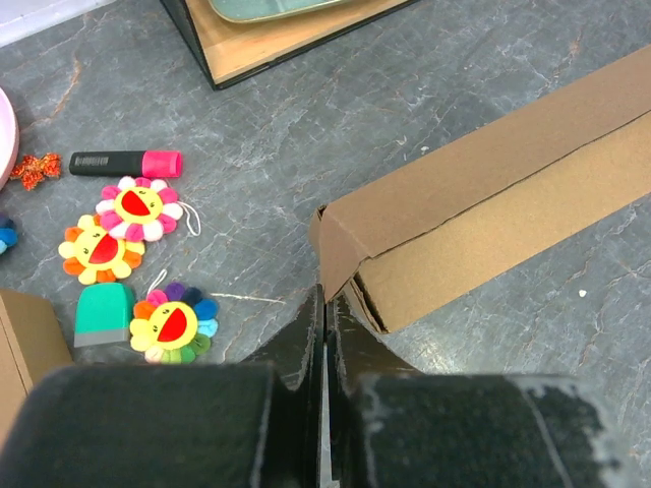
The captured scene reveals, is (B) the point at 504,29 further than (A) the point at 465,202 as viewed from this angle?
Yes

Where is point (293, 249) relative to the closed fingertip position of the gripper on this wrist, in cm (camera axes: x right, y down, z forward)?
(-3.4, -1.5, 22.4)

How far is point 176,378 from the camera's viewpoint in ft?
0.111

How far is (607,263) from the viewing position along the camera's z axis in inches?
14.81

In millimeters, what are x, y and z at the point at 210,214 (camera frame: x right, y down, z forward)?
(-116, -30, 381)

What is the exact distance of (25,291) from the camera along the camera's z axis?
35.4cm

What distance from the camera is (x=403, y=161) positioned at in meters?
0.404

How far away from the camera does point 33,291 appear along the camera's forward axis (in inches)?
13.95

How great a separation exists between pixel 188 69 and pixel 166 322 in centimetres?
27.7

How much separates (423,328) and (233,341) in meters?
0.167

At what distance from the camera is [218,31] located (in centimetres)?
43.0

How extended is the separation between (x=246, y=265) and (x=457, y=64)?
1.053ft

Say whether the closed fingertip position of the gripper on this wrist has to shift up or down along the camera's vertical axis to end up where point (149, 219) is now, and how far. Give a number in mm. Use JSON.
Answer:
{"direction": "up", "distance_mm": 42}

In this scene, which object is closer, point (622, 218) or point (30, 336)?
point (30, 336)

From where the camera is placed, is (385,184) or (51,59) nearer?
(385,184)

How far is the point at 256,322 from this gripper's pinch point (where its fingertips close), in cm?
21.8

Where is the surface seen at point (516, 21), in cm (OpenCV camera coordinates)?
(21.8, -26.4, 46.6)

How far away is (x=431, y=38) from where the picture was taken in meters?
0.454

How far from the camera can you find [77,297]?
0.353m

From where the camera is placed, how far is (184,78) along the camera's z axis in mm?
428

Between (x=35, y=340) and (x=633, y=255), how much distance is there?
1.728 ft

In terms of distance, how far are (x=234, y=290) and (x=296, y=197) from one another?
0.348ft

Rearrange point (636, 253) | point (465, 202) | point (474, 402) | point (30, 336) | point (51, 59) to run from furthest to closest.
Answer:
point (51, 59) > point (636, 253) > point (30, 336) > point (465, 202) > point (474, 402)

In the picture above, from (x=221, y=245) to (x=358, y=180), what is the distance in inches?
5.78

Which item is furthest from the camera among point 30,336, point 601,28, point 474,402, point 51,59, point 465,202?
point 601,28

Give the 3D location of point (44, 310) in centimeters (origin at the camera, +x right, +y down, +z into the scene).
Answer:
(-24.2, 5.5, 33.2)

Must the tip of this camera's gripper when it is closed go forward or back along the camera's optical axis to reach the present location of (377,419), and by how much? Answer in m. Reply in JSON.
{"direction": "back", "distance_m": 0.117}
